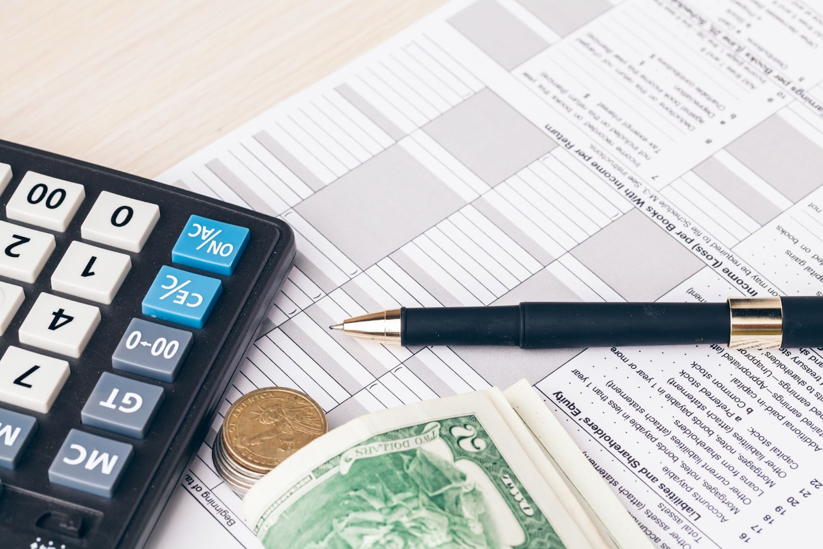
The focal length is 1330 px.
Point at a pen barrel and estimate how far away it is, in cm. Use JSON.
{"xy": [621, 324], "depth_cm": 33.5}
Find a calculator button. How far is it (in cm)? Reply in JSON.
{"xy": [90, 463], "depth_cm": 30.2}
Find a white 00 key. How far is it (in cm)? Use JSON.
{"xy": [45, 201], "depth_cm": 34.1}
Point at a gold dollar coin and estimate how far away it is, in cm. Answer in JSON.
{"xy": [271, 426], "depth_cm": 31.9}
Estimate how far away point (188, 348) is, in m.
0.322
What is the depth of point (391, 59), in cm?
40.4
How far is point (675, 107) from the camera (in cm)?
39.2
